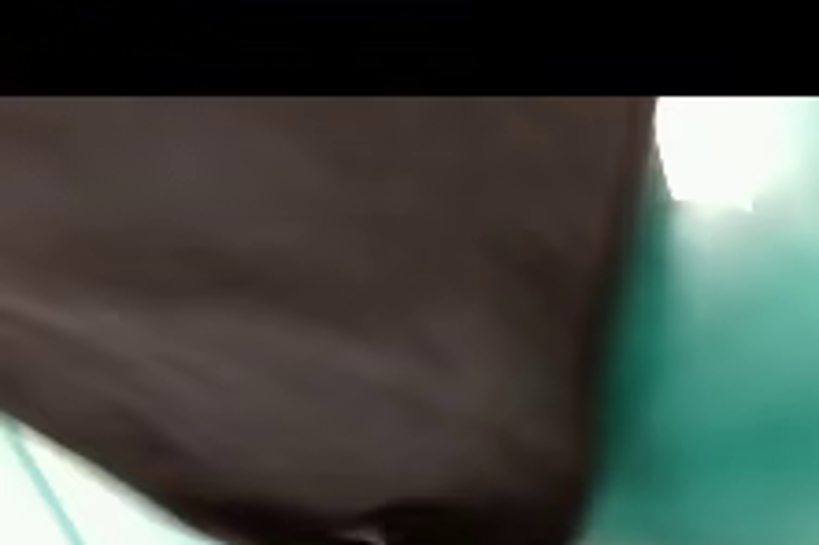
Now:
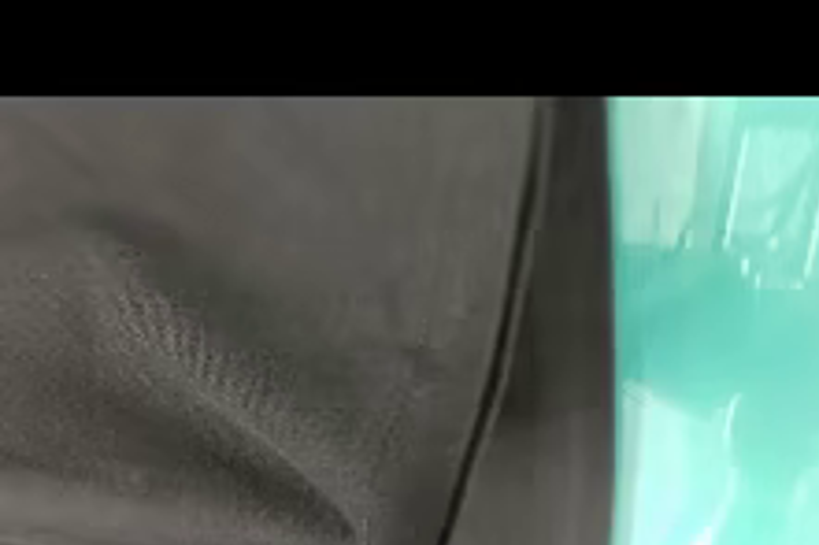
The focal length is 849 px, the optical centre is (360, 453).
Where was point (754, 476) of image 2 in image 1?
out of view
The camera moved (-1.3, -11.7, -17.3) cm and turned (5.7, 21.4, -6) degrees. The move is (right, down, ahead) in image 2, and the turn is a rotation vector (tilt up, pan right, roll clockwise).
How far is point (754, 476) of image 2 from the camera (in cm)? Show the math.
In image 1: out of view, so can't triangulate
Depth by eye ≈ 20.6 cm
